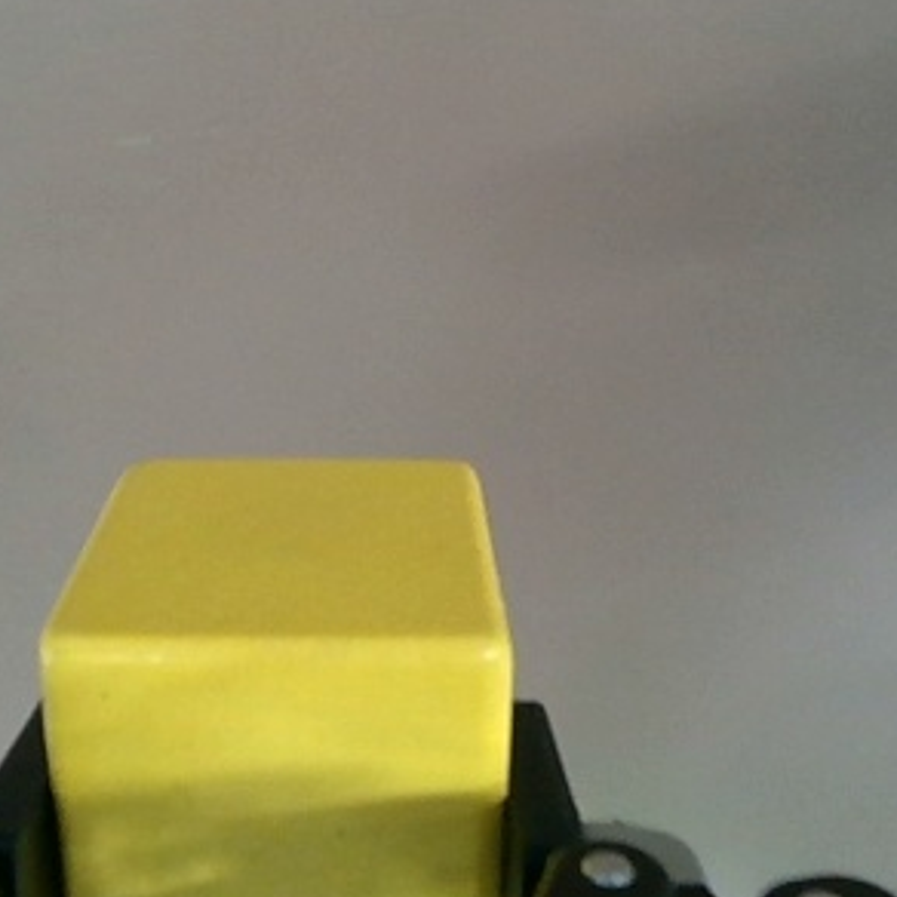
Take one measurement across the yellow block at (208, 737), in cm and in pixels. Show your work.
True size ≈ 5.3 cm
Endpoints: (47, 737), (508, 737)
Size in the image = 508 - 47 = 461 px
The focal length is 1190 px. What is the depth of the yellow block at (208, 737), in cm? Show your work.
Depth = focal length × true size / size in the image = 1190 × 5.3 / 461 = 13.7 cm
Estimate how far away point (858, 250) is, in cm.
49.0
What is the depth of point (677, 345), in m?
0.504
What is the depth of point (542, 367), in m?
0.504
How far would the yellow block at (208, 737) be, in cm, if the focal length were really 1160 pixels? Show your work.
Depth = focal length × true size / size in the image = 1160 × 5.3 / 461 = 13.3 cm
